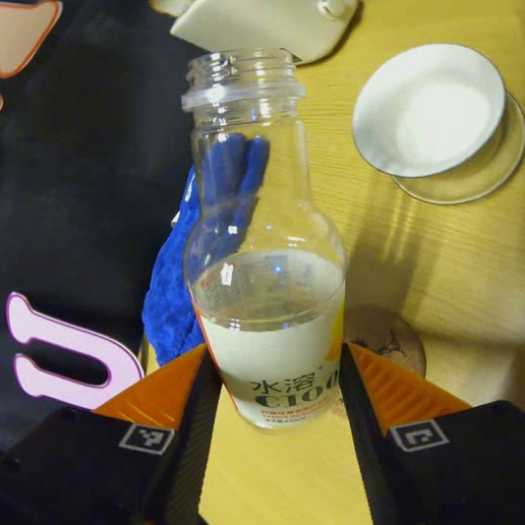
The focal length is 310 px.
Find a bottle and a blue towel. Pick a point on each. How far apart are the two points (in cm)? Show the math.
Bottle: pixel (264, 254), depth ≈ 9.0 cm
Blue towel: pixel (234, 165), depth ≈ 8.7 cm
Difference across the image ≈ 3.0 cm
Depth difference = 9.0 - 8.7 = 0.3 cm
Distance = √(difference across the image² + depth difference²) = √(3.0² + 0.3²) = 3.0 cm
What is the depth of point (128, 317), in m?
0.494
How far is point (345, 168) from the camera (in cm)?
24.3
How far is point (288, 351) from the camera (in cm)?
9.5
